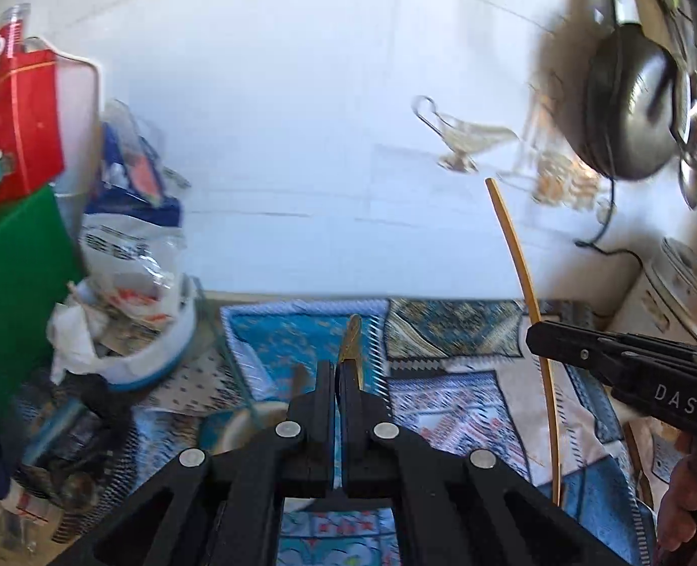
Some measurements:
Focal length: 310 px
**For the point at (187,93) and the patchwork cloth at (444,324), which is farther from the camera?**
patchwork cloth at (444,324)

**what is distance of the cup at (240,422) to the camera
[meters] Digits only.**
0.237

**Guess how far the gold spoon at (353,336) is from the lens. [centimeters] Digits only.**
13.3

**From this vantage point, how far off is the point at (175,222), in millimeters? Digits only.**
250

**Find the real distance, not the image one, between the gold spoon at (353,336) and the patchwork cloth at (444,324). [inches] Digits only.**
14.4

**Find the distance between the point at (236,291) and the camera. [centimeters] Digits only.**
43.0

